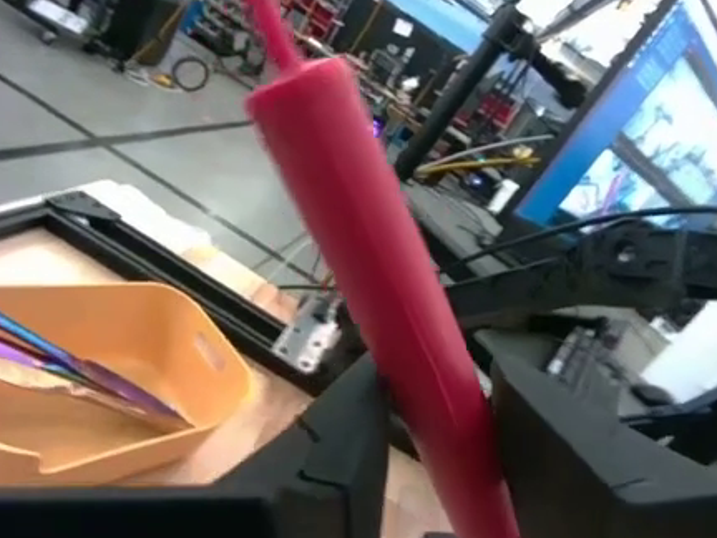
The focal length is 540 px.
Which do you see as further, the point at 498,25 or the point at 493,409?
the point at 498,25

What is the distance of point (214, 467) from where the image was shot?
1.534 ft

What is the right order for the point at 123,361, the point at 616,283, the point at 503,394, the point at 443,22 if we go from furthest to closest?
1. the point at 443,22
2. the point at 123,361
3. the point at 616,283
4. the point at 503,394

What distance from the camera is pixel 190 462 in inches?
18.07

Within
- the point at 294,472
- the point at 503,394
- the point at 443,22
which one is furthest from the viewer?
the point at 443,22

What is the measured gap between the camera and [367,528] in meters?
0.077

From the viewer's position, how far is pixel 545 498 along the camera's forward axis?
0.243ft

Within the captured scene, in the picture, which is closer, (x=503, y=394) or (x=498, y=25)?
(x=503, y=394)

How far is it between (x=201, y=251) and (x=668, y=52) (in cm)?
75.1

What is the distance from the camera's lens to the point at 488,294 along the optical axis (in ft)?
1.567

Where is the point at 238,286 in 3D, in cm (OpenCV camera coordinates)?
(-15.7, 2.3, 71.7)

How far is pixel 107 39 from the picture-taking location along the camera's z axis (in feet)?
12.329

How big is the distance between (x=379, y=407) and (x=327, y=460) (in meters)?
0.021

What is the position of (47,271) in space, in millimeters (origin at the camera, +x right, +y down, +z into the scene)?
(-315, 3, 562)

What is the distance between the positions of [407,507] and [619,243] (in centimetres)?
33.5

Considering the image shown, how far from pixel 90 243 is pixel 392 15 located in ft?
12.752

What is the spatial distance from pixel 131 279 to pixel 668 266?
54.1cm

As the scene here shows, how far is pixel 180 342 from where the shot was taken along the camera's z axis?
507mm

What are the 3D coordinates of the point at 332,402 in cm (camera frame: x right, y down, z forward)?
(-0.4, 2.0, 8.1)

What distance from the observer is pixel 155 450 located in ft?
1.303

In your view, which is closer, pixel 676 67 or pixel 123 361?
pixel 123 361

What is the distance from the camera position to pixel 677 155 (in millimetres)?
983

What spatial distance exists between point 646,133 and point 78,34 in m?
3.822
